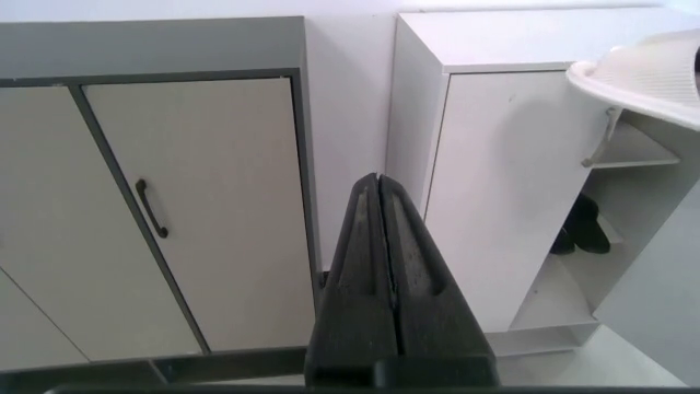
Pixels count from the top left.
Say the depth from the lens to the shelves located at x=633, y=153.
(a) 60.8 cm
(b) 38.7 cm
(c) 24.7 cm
(a) 60.8 cm
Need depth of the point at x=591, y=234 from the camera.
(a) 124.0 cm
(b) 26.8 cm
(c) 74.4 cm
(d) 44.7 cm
(c) 74.4 cm
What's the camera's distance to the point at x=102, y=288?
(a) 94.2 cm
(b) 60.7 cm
(b) 60.7 cm
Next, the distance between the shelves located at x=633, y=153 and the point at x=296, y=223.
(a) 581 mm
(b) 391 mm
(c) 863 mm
(a) 581 mm
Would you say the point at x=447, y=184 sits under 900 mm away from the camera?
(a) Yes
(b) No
(a) Yes
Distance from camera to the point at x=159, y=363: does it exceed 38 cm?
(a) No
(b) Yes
(b) Yes
